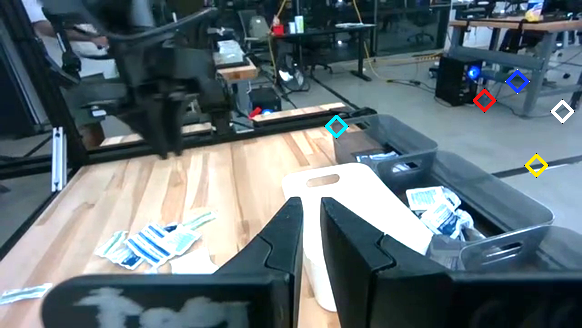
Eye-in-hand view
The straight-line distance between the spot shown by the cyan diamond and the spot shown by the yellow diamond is 7 ft.
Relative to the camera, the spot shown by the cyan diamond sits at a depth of 2 ft.
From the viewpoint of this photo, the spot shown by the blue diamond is 8 ft away.
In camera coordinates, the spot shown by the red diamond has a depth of 10 ft.
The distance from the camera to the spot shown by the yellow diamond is 7 ft.
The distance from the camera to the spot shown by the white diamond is 9 ft.
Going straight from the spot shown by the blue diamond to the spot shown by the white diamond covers 2 ft.
